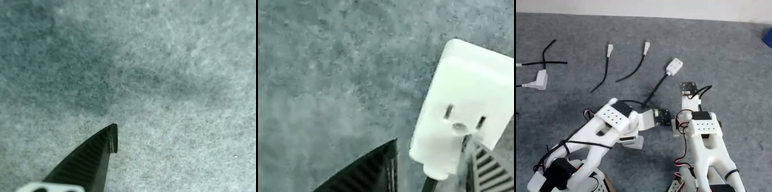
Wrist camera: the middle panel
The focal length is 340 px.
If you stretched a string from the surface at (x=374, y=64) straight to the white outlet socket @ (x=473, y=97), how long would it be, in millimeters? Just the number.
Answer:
43
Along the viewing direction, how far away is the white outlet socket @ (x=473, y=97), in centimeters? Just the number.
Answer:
11.5
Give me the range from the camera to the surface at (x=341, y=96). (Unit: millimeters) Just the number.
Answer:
145
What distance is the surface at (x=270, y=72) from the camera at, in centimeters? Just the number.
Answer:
14.4
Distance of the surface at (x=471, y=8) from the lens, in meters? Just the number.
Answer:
0.125
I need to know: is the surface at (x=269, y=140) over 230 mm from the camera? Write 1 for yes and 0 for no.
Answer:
0
